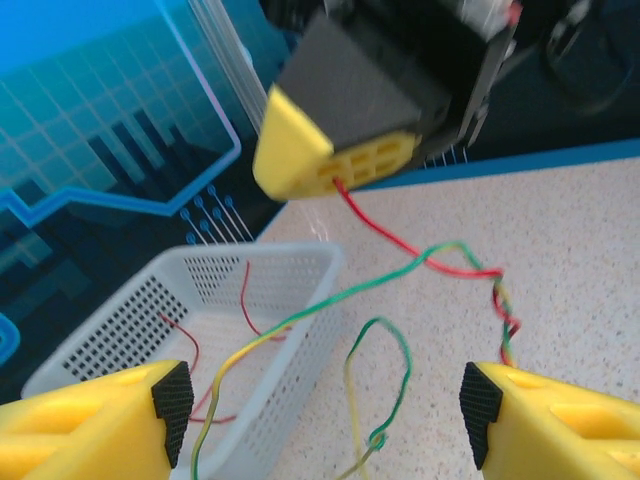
The surface at column 29, row 283 lies at roughly 472 mm from the camera.
The surface at column 249, row 170 lies at roughly 778 mm from the camera.
The surface at column 77, row 196 lies at roughly 521 mm from the camera.
The surface at column 180, row 124 lies at roughly 653 mm from the camera.
The surface at column 279, row 450 lies at roughly 362 mm from the camera.
The surface at column 416, row 374 lies at roughly 378 mm from the camera.
